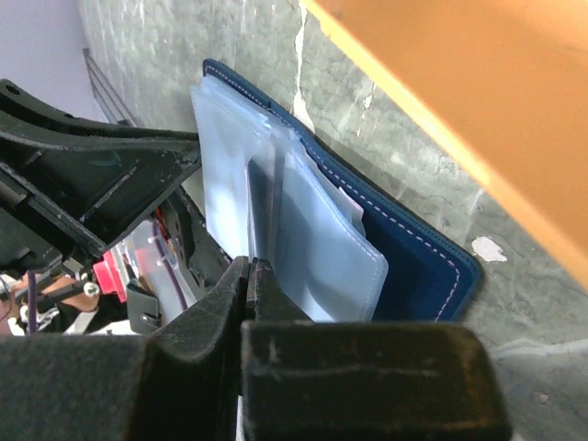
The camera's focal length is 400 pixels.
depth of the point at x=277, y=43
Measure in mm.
146 millimeters

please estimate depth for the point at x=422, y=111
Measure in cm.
4.7 centimeters

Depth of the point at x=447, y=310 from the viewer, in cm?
11.2 centimeters

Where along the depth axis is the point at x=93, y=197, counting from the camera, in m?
0.217 meters

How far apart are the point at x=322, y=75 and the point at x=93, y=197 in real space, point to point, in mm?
154 millimeters

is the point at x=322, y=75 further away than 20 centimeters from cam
no

